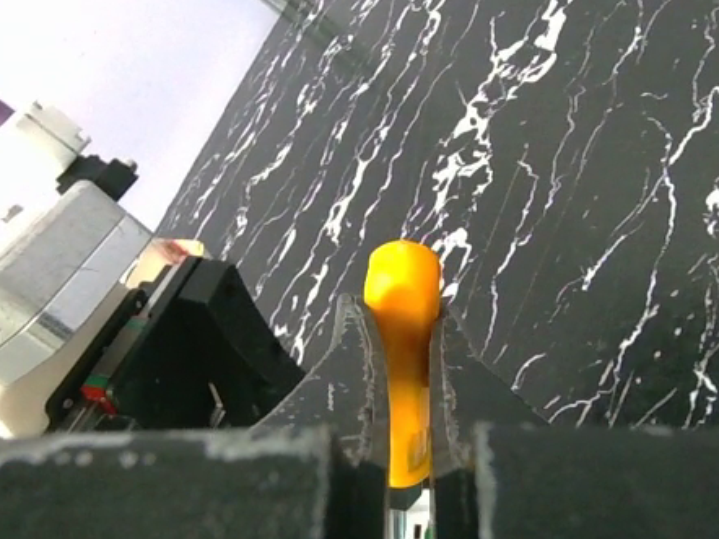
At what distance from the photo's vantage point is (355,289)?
1.257 feet

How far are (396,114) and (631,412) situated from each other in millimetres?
288

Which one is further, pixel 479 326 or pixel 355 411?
pixel 479 326

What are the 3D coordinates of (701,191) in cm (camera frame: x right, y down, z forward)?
(12.9, -2.9, 22.7)

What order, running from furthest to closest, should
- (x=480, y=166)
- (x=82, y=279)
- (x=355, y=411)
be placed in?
(x=480, y=166), (x=82, y=279), (x=355, y=411)

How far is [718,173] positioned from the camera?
22.5 cm

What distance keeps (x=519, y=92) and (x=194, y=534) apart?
1.124 feet

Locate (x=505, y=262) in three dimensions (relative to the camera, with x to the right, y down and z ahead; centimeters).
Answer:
(6.8, -0.3, 29.4)

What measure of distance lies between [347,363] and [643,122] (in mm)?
219

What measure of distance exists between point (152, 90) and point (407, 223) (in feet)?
1.748

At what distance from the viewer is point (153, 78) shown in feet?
2.571

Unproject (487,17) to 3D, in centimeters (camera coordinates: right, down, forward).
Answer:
(8.5, -16.8, 40.9)

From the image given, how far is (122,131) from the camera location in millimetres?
776

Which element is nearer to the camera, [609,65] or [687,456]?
[687,456]

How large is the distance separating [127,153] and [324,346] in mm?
511

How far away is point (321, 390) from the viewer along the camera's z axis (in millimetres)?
95

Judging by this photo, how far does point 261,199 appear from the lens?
1.850 feet

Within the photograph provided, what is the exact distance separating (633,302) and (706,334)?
3.2 cm

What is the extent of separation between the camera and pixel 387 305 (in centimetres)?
12.6

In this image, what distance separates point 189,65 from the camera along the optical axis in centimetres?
80.0

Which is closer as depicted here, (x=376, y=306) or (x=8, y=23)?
(x=376, y=306)

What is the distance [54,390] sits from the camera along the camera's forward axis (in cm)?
19.4

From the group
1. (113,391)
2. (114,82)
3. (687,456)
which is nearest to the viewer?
(687,456)
